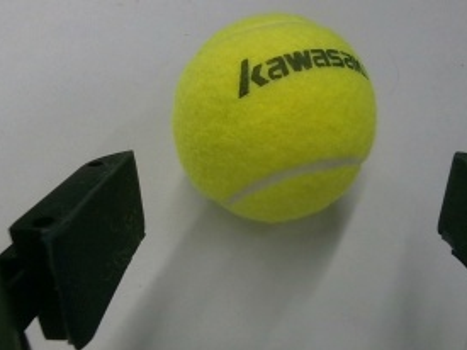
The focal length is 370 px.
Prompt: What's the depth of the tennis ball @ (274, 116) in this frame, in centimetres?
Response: Looks like 9.6 centimetres.

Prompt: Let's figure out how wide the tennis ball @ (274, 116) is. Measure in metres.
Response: 0.060 metres

